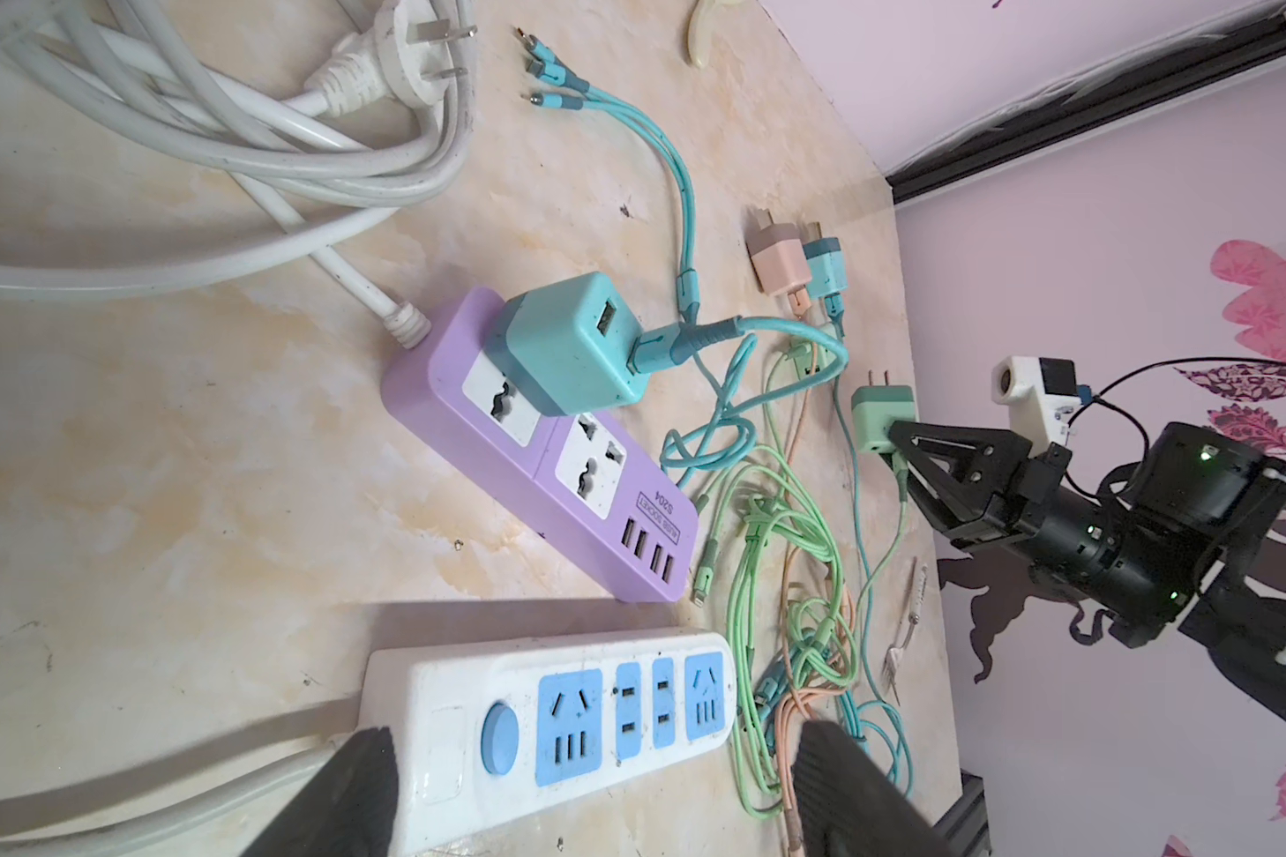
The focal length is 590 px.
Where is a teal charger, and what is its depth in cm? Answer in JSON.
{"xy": [568, 330], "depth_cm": 18.7}
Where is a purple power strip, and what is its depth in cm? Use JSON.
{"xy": [550, 477], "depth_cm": 23.0}
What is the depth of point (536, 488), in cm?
22.7
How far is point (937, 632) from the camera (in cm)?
66.2
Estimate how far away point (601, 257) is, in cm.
32.1
